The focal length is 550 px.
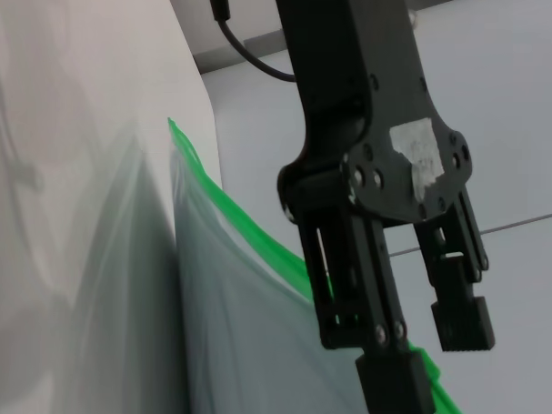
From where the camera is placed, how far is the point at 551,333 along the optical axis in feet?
1.44

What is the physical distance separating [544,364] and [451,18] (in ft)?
1.69

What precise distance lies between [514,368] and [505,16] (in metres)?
0.51

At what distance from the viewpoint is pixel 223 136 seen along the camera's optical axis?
0.75 m

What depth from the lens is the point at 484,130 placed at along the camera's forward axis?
607 millimetres

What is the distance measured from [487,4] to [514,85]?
0.610 feet

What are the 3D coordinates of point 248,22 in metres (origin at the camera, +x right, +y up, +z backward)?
(-0.040, 0.273, -0.819)

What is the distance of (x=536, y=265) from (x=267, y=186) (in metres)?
0.30

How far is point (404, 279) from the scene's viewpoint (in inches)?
19.62

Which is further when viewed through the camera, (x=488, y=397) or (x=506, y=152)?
(x=506, y=152)

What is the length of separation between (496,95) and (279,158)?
10.43 inches

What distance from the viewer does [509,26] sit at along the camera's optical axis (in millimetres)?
722

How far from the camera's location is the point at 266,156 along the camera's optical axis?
696 millimetres

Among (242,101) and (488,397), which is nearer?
(488,397)

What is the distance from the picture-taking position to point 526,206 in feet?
1.72

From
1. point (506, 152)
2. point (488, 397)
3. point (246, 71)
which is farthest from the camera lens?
point (246, 71)

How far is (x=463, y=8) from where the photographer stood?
0.78 m

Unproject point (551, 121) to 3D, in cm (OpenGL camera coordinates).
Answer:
(29.6, 9.2, -59.1)

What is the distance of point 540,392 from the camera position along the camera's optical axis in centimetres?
41.3

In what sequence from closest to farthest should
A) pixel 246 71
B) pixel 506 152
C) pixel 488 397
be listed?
pixel 488 397, pixel 506 152, pixel 246 71

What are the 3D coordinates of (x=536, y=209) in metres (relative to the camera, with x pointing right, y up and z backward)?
(0.246, -0.003, -0.519)

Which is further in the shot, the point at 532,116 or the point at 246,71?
the point at 246,71

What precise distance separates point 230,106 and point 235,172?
0.14 metres
